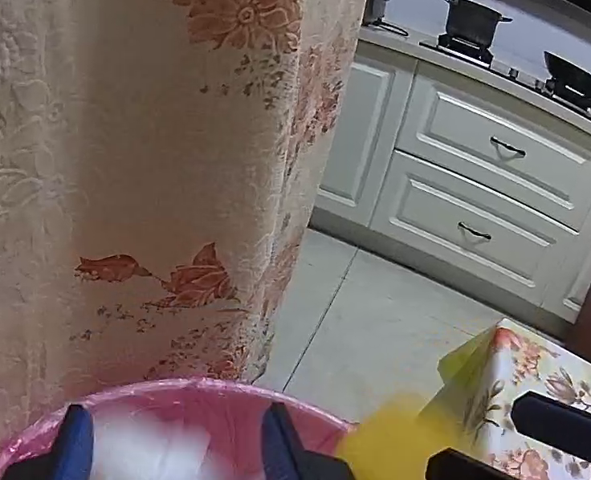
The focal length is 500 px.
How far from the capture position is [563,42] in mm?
1758

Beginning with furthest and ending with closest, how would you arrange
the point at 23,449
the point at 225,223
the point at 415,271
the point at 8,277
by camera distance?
the point at 415,271 > the point at 225,223 > the point at 23,449 > the point at 8,277

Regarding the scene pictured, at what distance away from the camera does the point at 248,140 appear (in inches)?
9.15

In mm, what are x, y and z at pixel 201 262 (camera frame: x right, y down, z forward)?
(-49, 11, 255)

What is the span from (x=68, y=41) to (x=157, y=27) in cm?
4.0

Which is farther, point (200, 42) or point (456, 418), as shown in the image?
point (456, 418)

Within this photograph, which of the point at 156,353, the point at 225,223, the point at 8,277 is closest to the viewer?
the point at 8,277

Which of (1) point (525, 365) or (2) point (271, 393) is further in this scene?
(1) point (525, 365)

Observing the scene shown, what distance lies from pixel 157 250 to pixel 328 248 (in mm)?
1607

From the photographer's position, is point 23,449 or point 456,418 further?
point 456,418

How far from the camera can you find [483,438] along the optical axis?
0.389m

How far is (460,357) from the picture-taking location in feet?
2.017

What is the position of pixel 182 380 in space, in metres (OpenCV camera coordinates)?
(-0.060, 0.075, 0.254)

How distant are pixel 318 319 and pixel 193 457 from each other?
1201mm

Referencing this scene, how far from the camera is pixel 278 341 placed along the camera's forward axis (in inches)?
52.22

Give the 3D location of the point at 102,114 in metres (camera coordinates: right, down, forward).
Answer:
(-0.074, -0.051, 0.181)

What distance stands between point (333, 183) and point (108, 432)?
5.295 ft

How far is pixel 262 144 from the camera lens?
9.42 inches

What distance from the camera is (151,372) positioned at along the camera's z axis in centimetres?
27.9

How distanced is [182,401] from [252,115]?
0.507 ft

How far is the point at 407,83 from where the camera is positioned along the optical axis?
5.165ft

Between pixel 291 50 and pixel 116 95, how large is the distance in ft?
0.288

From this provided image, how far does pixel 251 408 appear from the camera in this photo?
0.267 m
